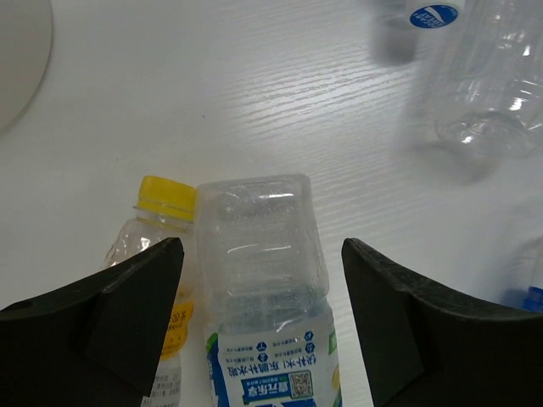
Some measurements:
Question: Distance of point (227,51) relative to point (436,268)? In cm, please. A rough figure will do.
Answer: 19 centimetres.

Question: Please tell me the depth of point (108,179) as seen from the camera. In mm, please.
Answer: 203 millimetres.

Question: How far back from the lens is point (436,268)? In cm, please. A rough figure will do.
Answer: 22 centimetres.

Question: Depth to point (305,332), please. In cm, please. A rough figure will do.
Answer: 15 centimetres.

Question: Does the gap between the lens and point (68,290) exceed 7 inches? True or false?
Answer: False.

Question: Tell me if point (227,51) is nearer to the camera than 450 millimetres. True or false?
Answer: True.

